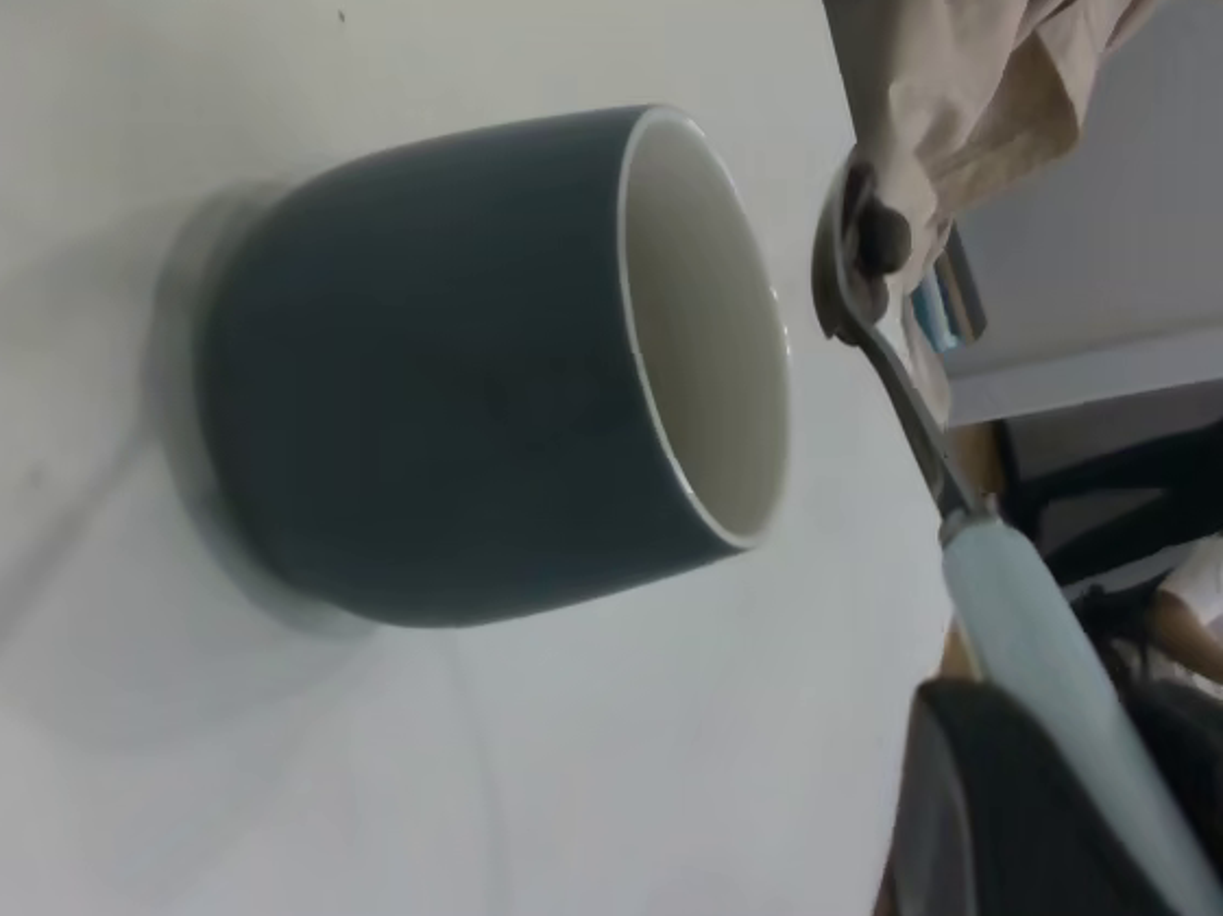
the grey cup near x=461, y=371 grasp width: 11.3 cm
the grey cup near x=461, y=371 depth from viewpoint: 21.1 cm
